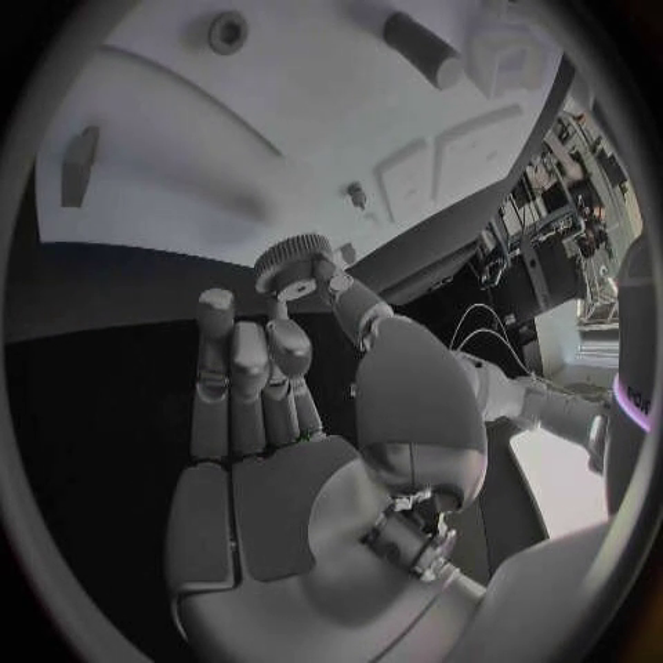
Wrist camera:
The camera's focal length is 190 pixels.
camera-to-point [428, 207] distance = 0.228 m.
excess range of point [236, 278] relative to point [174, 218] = 0.123 m.
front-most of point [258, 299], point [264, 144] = Point [264, 144].
